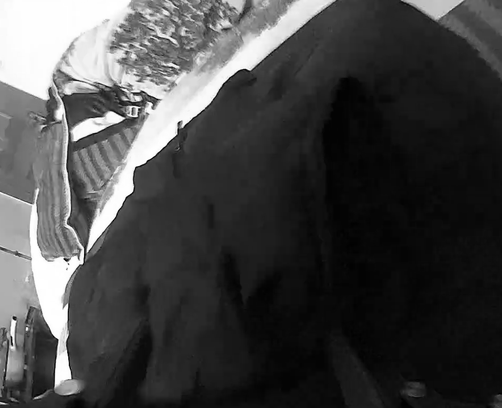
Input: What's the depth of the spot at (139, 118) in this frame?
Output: 79.0 cm
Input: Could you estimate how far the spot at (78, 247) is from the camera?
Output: 78.3 cm
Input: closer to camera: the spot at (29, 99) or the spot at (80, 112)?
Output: The spot at (80, 112)
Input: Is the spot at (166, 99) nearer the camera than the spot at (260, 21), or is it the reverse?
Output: The spot at (260, 21)
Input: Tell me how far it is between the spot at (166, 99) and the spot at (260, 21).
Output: 30.7 cm
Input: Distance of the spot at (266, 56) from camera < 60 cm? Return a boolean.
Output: True
